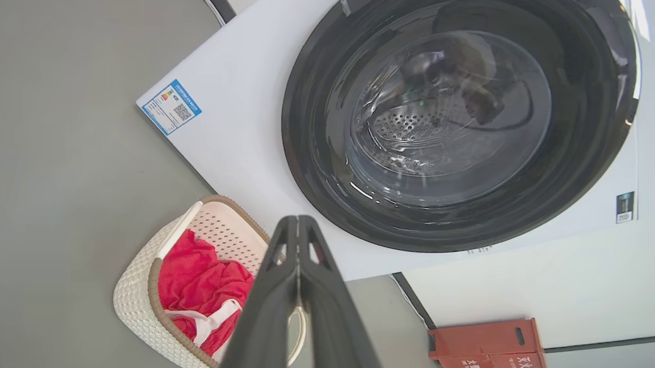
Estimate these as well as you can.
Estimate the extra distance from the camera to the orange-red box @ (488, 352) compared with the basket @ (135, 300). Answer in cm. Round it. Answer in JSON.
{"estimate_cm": 116}
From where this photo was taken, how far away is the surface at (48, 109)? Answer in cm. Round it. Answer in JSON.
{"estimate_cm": 42}
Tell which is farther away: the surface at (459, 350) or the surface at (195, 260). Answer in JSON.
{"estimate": "surface at (459, 350)"}
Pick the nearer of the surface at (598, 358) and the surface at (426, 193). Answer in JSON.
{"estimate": "surface at (426, 193)"}
